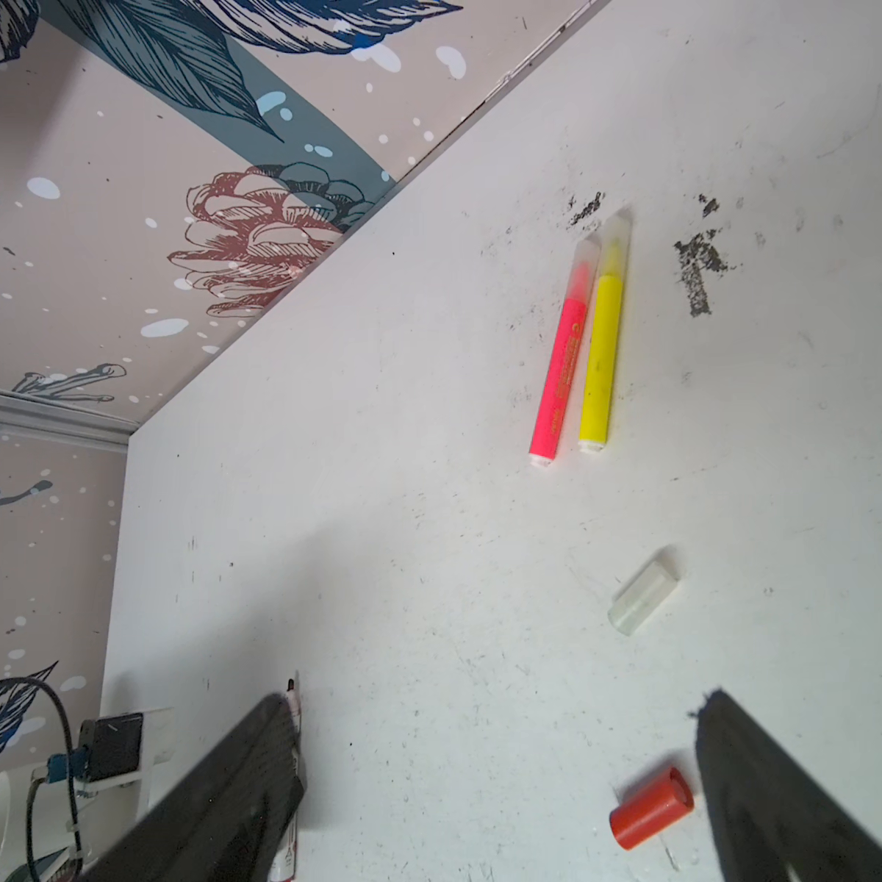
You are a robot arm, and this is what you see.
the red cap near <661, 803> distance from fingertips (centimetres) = 18
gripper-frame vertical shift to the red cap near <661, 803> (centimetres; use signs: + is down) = 15
